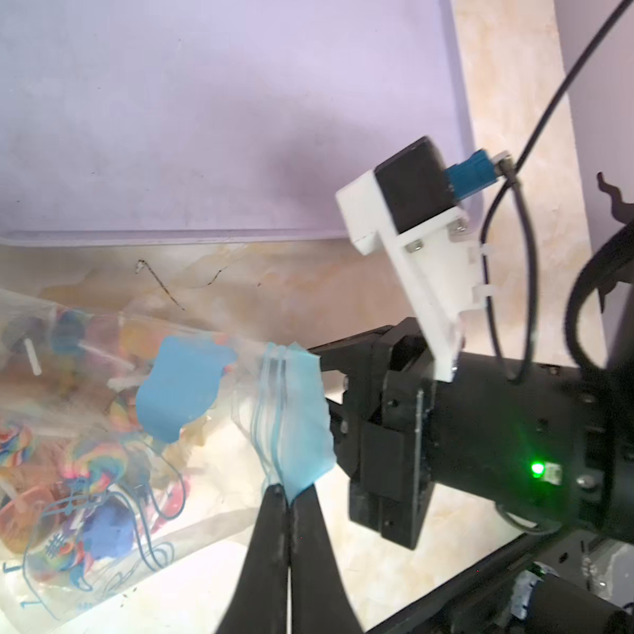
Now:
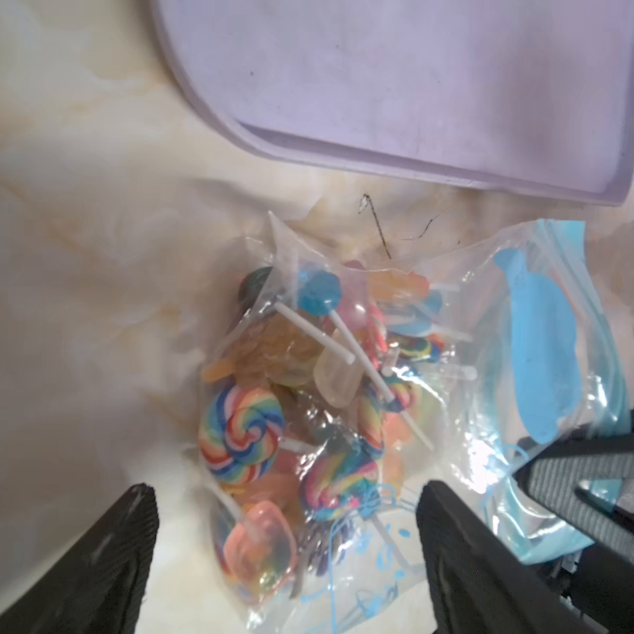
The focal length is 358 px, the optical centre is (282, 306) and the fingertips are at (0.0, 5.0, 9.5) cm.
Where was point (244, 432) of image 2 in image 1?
[7, 429]
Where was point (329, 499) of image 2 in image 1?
[78, 471]
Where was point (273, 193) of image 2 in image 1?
[47, 269]
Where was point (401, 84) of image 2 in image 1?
[163, 180]
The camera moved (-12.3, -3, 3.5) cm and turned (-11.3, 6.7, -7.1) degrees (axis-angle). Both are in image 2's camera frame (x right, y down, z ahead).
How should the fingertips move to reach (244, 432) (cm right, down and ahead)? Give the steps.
Same point in image 1: (7, 429)
Lens distortion: small
Without the rotation = (7, 429) rotated by (11.3, -6.7, 7.1) degrees = (-63, 324)
Disparity in x = -63 − 244 = -307 px
Pixels from centre = -63 − 282 = -345 px
Depth = (focal length × move right − pixels from centre × move ahead) / disparity = (358 × (-12.3) − (-345) × 3.5) / (-307) = (-4403.4 − (-1207.5)) / (-307) = -3195.9 / (-307) = 10.4 cm
Right of the camera ≈ -1.1 cm
Down from the camera ≈ 3.4 cm
From the fingertips = (right, down, depth) − fingertips = (-1.1, 3.4, 10.4) − (0.0, 5.0, 9.5) = (-1.1, -1.6, 0.9) cm
Between the fingers? no
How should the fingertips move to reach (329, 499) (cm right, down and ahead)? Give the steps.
Same point in image 1: (78, 471)
Lens distortion: small
Without the rotation = (78, 471) rotated by (11.3, -6.7, 7.1) degrees = (19, 372)
Disparity in x = 19 − 329 = -310 px
Pixels from centre = 19 − 282 = -263 px
Depth = (focal length × move right − pixels from centre × move ahead) / disparity = (358 × (-12.3) − (-263) × 3.5) / (-310) = (-4403.4 − (-920.5)) / (-310) = -3482.9 / (-310) = 11.2 cm
Right of the camera ≈ 1.5 cm
Down from the camera ≈ 5.7 cm
From the fingertips = (right, down, depth) − fingertips = (1.5, 5.7, 11.2) − (0.0, 5.0, 9.5) = (1.5, 0.7, 1.7) cm
Between the fingers? maybe
